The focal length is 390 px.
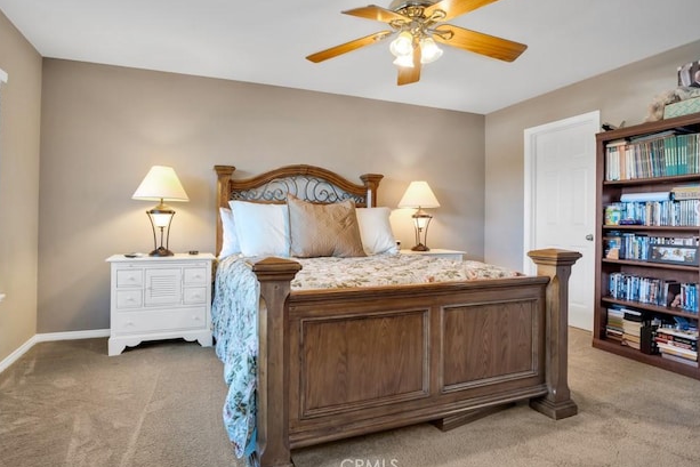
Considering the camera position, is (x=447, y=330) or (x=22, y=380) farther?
(x=22, y=380)

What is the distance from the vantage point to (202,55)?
3.25 meters

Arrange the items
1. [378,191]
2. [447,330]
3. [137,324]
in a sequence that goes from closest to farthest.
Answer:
[447,330] < [137,324] < [378,191]

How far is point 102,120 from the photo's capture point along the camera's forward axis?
345cm

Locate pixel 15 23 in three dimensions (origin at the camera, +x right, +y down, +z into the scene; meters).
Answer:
(-2.36, -1.48, 2.75)

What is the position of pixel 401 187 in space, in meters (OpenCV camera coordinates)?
(0.59, -0.53, 4.57)

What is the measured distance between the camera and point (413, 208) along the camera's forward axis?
444 centimetres

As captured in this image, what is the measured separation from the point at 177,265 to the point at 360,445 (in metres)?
2.10

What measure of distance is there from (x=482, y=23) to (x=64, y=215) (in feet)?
12.0

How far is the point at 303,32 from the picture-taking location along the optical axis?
2869mm

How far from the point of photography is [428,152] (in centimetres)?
471

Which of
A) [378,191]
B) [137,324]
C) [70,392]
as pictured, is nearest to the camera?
[70,392]

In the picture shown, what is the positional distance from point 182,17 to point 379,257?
88.6 inches

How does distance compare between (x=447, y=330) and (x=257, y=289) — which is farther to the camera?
(x=447, y=330)

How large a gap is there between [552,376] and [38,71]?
436 centimetres

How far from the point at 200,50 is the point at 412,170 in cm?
254

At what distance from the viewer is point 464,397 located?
2004 millimetres

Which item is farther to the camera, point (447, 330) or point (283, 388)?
point (447, 330)

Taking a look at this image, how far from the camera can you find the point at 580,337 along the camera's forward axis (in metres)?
3.66

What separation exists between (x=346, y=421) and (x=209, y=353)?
5.73 feet

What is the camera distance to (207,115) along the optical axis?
148 inches

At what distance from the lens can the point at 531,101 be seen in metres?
4.37

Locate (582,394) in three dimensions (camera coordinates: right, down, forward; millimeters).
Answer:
(1420, 982, 2426)
